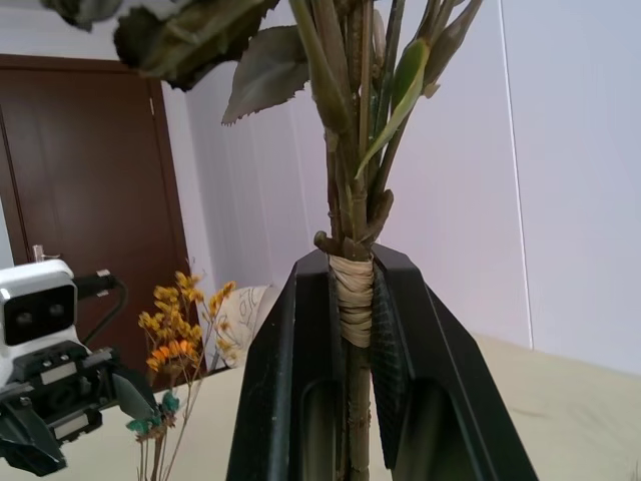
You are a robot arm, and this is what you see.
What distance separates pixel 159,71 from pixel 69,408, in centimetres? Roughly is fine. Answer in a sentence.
Going straight from pixel 159,71 to pixel 69,408 covers 28 cm.
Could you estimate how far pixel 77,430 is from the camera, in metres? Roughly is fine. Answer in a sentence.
From where the picture was taken, pixel 77,430 is about 0.27 m away.
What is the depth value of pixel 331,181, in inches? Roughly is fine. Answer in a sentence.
Pixel 331,181 lies at roughly 3 in from the camera.
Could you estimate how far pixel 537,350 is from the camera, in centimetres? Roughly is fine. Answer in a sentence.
In camera coordinates, pixel 537,350 has a depth of 70 cm.
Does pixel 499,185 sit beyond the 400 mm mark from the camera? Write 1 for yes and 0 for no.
1
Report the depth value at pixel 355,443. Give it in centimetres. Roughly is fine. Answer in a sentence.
From where the picture was taken, pixel 355,443 is about 9 cm away.
